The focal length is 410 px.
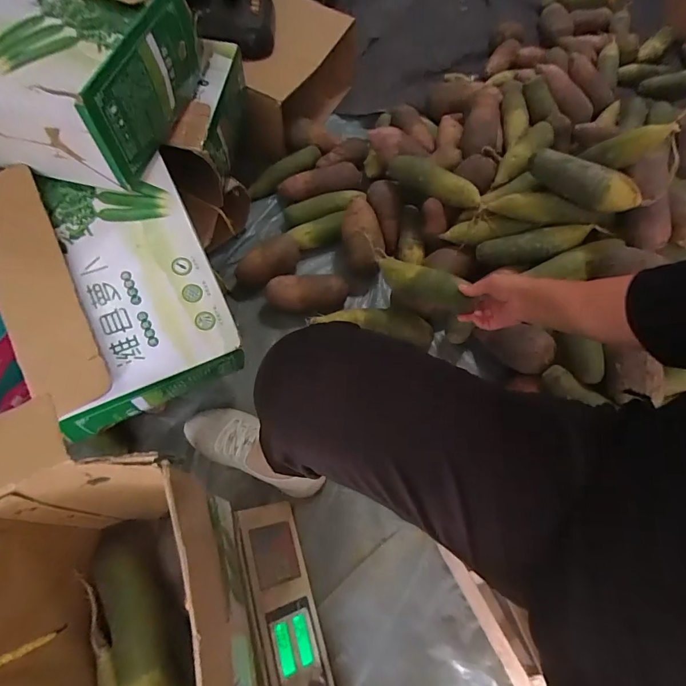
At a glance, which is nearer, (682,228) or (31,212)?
(31,212)

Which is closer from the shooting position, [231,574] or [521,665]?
[231,574]

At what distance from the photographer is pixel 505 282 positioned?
0.578 m

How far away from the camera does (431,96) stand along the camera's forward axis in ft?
3.451

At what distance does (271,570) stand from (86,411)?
0.326 m

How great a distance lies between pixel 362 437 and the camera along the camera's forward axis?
30.6 centimetres

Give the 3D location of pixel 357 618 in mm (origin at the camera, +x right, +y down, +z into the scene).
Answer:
(21, 403, 603)

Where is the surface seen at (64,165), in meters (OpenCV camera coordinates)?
(-0.368, -0.235, 0.547)

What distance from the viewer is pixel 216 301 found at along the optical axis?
23.17 inches

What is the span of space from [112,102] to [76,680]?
0.625 meters

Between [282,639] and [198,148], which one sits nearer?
[282,639]

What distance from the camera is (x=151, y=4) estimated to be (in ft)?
1.745

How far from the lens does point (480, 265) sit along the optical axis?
802 millimetres

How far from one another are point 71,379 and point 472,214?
28.55 inches

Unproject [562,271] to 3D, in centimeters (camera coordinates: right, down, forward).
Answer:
(39.4, -12.7, 73.9)

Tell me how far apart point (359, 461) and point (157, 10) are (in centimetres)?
62.8

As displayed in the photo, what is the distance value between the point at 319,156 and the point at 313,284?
1.219 ft

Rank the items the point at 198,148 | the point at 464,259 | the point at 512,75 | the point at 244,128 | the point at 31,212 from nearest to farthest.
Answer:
the point at 31,212 < the point at 198,148 < the point at 464,259 < the point at 244,128 < the point at 512,75

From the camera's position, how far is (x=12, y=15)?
1.616 ft

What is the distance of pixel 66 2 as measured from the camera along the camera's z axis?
20.08 inches

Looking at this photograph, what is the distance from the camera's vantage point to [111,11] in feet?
1.677

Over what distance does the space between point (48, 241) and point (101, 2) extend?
0.305m

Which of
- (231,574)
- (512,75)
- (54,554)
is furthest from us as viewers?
(512,75)
